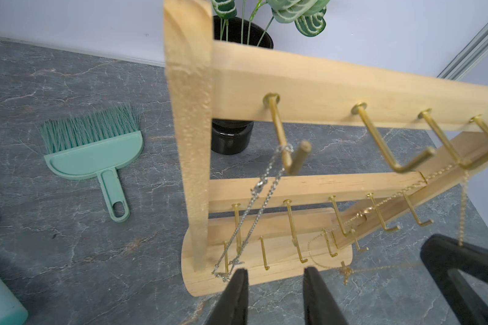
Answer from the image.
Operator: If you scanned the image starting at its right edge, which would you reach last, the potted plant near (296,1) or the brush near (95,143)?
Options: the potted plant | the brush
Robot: the brush
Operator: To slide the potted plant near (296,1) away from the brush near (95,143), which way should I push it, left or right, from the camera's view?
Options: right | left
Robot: right
